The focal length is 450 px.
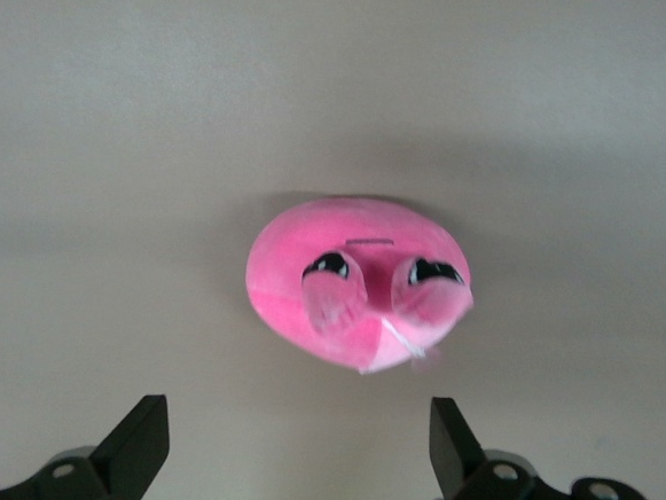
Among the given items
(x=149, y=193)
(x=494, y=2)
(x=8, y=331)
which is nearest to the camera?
(x=494, y=2)

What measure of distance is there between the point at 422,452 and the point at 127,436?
494 mm

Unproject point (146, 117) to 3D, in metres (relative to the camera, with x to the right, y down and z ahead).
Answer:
(-0.175, -0.124, 0.414)

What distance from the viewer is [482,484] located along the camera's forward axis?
10.0 cm

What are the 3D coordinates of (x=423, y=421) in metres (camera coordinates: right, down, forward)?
(0.108, 0.205, 0.529)

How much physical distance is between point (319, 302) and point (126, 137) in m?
0.28

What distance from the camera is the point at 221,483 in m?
0.55

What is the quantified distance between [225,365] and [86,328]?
15.6 centimetres

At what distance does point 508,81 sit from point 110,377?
0.52 metres

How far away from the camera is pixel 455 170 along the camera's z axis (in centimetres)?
43.8

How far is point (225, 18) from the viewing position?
390 mm

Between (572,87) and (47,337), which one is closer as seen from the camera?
(572,87)

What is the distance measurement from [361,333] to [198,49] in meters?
0.29

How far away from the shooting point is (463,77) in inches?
16.20

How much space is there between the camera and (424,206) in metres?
0.45

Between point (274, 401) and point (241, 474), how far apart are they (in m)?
0.12

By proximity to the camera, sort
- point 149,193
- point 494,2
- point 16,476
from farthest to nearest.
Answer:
point 16,476 → point 149,193 → point 494,2

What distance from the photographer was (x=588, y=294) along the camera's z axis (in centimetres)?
48.3

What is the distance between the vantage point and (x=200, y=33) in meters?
0.39

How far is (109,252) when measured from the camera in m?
0.45

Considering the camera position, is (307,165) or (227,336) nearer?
(307,165)

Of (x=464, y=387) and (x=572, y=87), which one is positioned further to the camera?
(x=464, y=387)

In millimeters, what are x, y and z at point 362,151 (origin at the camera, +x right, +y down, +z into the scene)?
(28, -94, 429)
